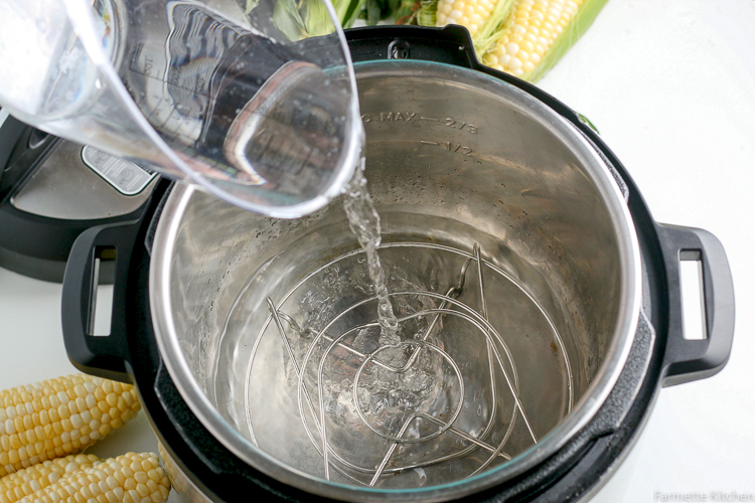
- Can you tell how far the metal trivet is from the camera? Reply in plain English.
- From where the picture was taken, the metal trivet is about 52.1 cm away.
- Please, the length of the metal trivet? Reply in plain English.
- A ruler laid along the metal trivet would read about 18.5 cm.
